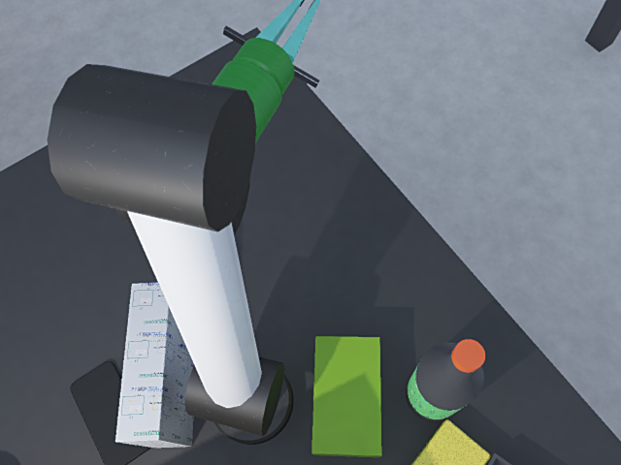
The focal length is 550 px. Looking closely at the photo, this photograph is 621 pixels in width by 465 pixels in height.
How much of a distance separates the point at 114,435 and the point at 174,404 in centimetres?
15.2

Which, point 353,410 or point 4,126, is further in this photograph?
point 4,126

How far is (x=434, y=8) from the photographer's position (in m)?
2.36

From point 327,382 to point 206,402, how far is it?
0.605 feet

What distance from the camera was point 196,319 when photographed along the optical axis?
487 mm

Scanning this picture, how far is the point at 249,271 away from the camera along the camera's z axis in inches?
36.52

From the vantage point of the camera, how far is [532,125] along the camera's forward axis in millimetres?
2091

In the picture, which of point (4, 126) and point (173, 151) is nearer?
point (173, 151)

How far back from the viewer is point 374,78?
87.85 inches

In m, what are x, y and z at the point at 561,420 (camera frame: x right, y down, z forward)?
(0.362, 0.273, 0.800)

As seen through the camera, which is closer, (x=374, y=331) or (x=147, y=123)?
(x=147, y=123)

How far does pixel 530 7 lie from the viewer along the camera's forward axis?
7.630 feet

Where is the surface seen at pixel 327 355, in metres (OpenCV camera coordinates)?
(0.024, 0.176, 0.796)

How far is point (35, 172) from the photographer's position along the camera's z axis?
3.406 ft

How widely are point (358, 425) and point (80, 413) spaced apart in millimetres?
432

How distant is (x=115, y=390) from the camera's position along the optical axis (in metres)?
0.85

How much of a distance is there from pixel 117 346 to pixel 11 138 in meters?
1.72

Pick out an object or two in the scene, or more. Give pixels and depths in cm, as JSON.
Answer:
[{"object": "bottle", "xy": [445, 380], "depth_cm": 61.4}, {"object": "phone", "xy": [103, 413], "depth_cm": 84.2}, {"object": "box", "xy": [346, 397], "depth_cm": 77.1}]
